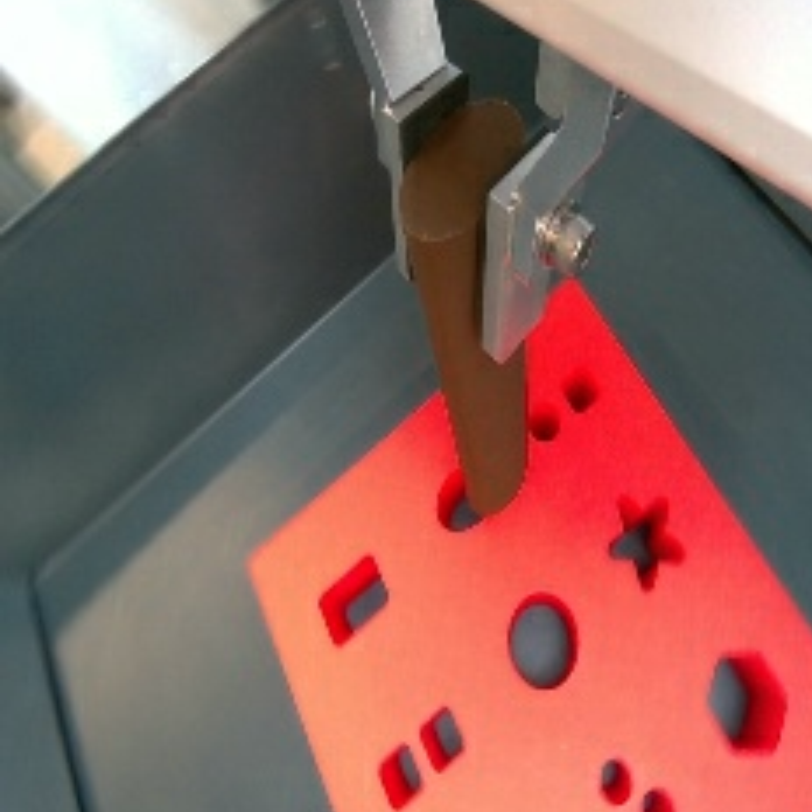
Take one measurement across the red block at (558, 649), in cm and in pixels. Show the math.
True size ~ 22.9 cm
Endpoints: (334, 802), (739, 527)
Apparent size = sqrt((739 - 334)**2 + (802 - 527)**2) = 490 px
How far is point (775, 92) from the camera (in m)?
0.062
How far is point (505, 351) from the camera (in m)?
0.143
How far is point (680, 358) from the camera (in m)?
0.356
